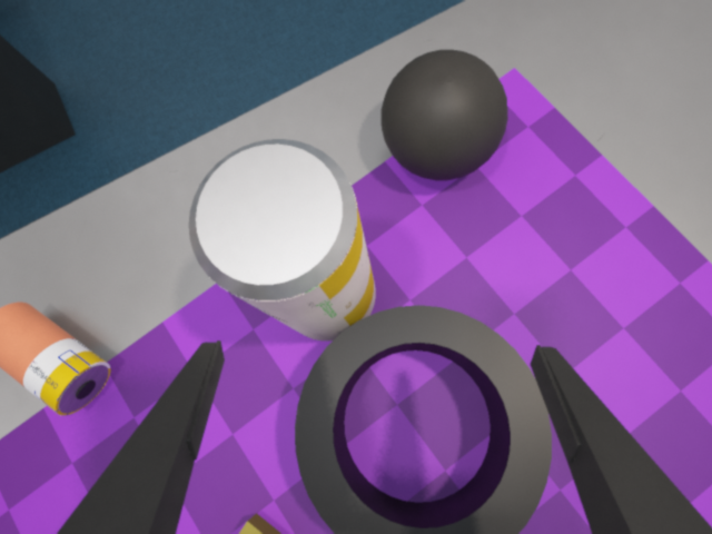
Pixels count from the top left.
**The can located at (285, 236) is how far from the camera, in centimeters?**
14.5 centimeters

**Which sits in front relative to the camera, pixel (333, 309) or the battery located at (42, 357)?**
Pixel (333, 309)

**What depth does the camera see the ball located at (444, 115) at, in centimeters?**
22.9 centimeters

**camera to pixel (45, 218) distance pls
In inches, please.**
12.0 inches

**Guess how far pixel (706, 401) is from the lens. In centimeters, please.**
24.7 centimeters

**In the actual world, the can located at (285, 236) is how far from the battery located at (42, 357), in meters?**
0.181 meters

